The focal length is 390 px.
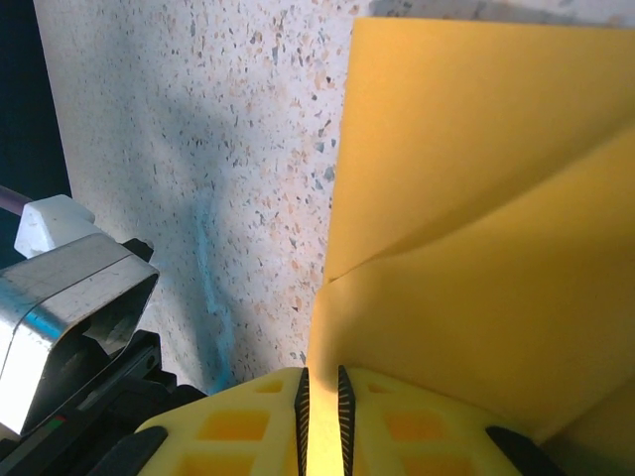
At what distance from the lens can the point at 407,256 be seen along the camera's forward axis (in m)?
0.075

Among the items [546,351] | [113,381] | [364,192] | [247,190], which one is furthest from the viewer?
[113,381]

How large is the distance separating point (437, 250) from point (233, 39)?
0.089 metres

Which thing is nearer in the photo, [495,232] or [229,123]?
[495,232]

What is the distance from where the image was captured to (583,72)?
47mm

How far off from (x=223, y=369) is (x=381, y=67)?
152 mm

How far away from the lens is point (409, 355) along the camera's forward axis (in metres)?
0.079

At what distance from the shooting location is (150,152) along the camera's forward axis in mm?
202

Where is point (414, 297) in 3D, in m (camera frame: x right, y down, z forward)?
(0.018, 0.011, 0.075)

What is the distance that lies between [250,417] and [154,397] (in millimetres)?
95

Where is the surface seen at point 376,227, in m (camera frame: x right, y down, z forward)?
(0.012, -0.003, 0.079)

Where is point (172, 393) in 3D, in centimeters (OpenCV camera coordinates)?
(-5.7, 5.8, 14.9)

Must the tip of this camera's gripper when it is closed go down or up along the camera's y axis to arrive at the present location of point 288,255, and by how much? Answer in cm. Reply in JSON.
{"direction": "up", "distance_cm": 3.1}

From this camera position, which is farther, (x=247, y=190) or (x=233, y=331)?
(x=233, y=331)

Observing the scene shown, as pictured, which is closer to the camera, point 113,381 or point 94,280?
point 94,280

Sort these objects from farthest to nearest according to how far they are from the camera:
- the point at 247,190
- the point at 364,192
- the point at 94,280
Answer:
the point at 247,190 → the point at 94,280 → the point at 364,192

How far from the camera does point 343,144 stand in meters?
0.081

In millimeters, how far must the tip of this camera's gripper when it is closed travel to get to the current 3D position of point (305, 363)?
26

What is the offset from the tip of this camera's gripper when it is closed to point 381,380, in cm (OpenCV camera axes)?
(1.1, -0.6, -1.4)

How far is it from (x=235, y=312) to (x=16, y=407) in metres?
0.072

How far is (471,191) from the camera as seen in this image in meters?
0.062

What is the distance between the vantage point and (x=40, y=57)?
0.479 meters

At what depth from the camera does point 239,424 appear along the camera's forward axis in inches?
2.70

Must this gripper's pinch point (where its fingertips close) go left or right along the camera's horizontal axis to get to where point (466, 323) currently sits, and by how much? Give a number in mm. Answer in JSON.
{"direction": "right", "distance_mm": 24}

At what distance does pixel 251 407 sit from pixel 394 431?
0.083 feet

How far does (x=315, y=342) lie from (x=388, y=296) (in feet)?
0.109

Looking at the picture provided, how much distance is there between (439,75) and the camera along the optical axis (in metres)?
0.061
